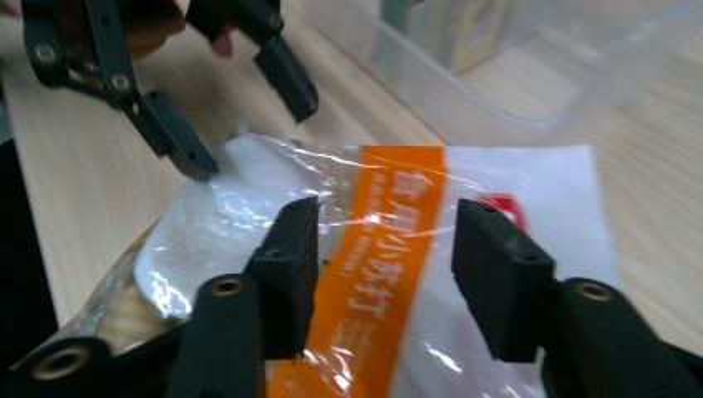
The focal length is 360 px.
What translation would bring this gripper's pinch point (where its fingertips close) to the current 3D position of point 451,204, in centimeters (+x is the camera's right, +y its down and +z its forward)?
(3.2, -0.4, 3.5)

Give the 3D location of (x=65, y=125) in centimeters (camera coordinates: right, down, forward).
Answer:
(-19.1, -4.9, 24.0)

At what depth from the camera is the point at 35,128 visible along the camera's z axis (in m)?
0.240

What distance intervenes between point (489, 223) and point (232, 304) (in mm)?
58

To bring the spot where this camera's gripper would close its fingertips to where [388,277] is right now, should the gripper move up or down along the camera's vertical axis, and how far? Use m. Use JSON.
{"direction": "down", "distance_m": 0.022}

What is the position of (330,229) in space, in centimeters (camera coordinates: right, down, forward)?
(-0.8, 1.2, 14.6)

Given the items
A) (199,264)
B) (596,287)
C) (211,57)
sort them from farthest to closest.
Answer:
1. (211,57)
2. (199,264)
3. (596,287)

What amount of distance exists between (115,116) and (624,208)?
12.19 inches

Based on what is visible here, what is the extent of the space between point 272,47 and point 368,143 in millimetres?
75

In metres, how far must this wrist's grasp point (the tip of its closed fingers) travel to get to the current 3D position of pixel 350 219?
0.036

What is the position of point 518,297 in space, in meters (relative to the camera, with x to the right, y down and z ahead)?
(0.032, 0.019, 0.069)

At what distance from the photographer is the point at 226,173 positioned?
0.160 metres

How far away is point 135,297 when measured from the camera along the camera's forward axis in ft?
0.465

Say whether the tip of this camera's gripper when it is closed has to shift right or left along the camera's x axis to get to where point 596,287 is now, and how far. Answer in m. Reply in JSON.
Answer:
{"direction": "right", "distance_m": 0.036}

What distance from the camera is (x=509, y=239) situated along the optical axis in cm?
7.6

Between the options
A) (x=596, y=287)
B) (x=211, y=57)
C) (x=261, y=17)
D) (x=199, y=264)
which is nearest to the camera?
(x=596, y=287)

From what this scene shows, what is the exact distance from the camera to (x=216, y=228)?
5.99 inches

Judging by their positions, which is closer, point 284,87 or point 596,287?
point 596,287

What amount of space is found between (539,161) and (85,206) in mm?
241

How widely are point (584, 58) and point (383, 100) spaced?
0.141 meters

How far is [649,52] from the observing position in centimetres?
17.4

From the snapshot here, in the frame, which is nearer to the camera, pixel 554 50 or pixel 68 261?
pixel 68 261

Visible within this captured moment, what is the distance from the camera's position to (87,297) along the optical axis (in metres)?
0.174

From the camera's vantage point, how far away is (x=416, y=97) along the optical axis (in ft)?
0.680

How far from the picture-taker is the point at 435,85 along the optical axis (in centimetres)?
18.1

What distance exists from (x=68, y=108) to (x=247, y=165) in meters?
0.182

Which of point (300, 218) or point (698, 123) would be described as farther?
point (698, 123)
